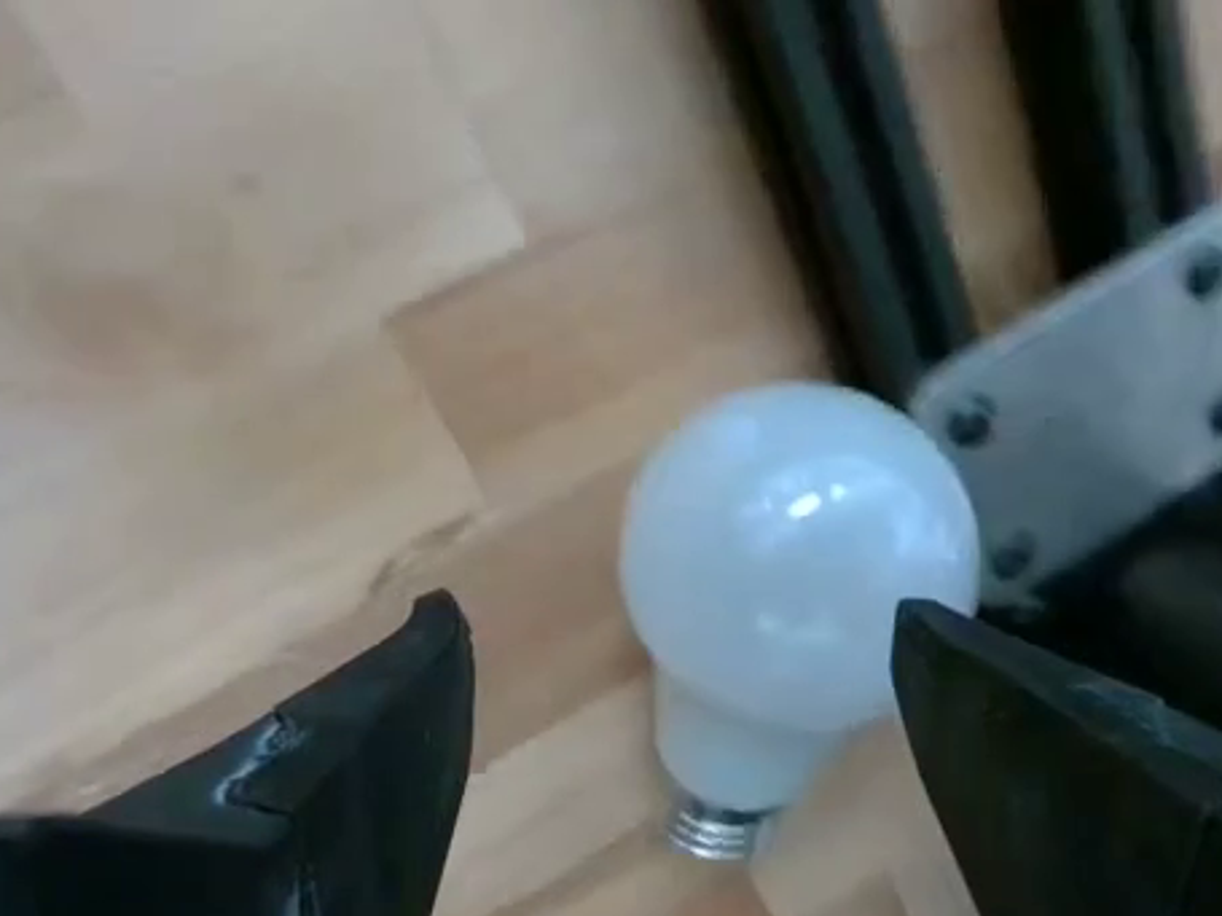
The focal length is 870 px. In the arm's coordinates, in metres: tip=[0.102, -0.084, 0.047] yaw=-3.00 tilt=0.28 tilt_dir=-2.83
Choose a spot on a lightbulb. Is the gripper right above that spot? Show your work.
Lightbulb: pixel (799, 522)
Going straight down, the gripper lands at: (559, 474)
Offset right in the image ≈ 0.029 m
Offset up in the image ≈ 0.004 m
Image right, in the arm's axes = (cos(yaw), sin(yaw)) = (cos(-3.00), sin(-3.00)) = (-0.990, -0.141)
Image up, in the arm's axes = (-sin(yaw), cos(yaw)) = (0.141, -0.990)
Move = offset right × image right + offset up × image up = 0.029 × (-0.990, -0.141) + 0.004 × (0.141, -0.990) = (-0.028, -0.008) m
Goal = tip + move = (0.102, -0.084) + (-0.028, -0.008) = (0.074, -0.092) m
Length of the move = √((-0.028)² + (-0.008)²) = 0.029 m
Lined up (within 0.02 m)? 0.029 ≥ 0.02, so no
